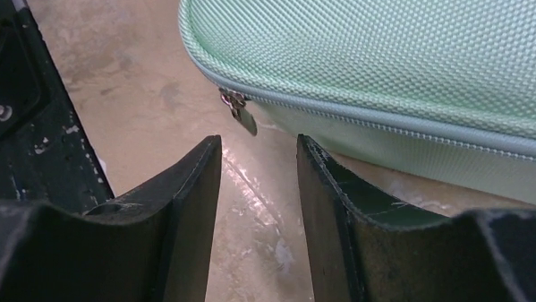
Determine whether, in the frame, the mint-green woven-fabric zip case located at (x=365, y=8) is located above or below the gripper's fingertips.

above

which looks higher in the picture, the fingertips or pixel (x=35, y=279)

the fingertips

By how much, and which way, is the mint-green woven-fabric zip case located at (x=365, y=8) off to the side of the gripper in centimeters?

right by 3.6 cm

